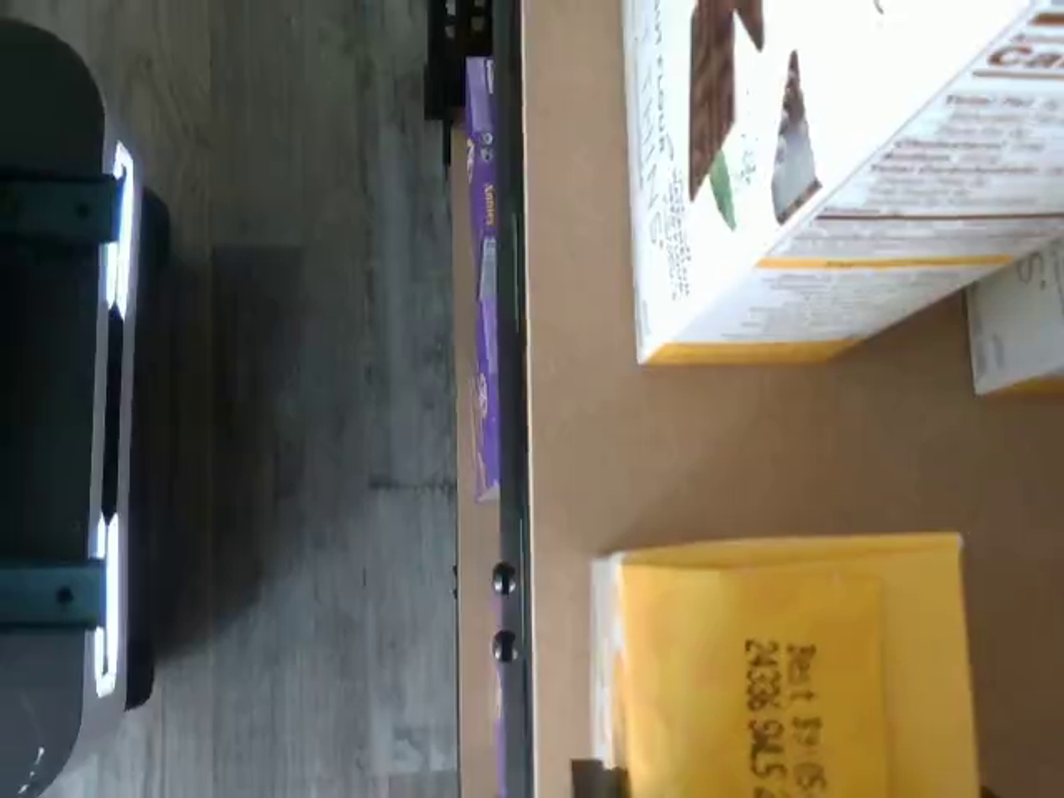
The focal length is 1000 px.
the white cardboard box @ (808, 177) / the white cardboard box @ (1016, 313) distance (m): 0.14
